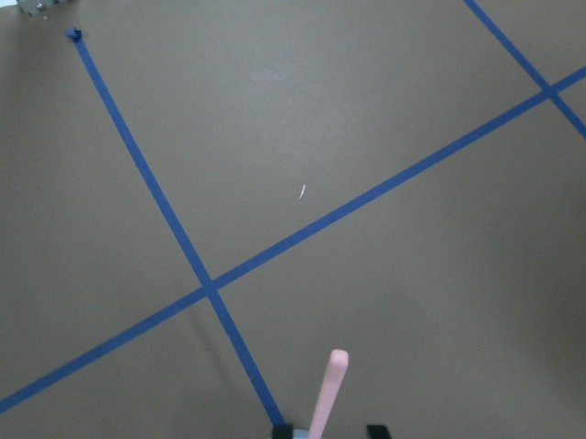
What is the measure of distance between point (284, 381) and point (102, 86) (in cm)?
35.2

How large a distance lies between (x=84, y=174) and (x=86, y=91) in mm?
96

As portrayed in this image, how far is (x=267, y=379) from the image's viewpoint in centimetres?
36.0

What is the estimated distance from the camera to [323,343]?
0.367m

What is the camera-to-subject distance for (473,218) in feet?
1.300

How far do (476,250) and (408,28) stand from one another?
252 millimetres

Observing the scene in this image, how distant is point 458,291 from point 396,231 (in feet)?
0.247

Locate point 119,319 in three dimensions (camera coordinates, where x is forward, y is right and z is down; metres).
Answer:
(0.379, -0.155, 0.089)

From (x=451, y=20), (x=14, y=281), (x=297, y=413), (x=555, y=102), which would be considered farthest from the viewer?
(x=451, y=20)

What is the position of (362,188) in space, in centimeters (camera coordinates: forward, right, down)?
(40.8, 6.7, -3.0)

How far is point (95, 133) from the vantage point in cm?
43.5

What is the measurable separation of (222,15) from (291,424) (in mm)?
423

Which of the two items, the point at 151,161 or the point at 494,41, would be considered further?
the point at 494,41

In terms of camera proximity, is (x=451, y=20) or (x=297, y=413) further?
(x=451, y=20)

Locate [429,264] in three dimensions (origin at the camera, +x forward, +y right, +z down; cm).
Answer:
(38.4, 12.3, 4.1)

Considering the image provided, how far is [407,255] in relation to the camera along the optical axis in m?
0.387

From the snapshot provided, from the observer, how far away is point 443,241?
0.390 m

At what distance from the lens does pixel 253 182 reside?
16.28 inches

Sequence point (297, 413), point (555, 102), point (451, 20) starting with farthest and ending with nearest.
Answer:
1. point (451, 20)
2. point (555, 102)
3. point (297, 413)

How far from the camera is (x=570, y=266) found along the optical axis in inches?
14.94

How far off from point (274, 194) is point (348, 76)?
0.151 m

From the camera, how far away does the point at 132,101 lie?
44.5 centimetres

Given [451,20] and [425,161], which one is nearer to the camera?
[425,161]
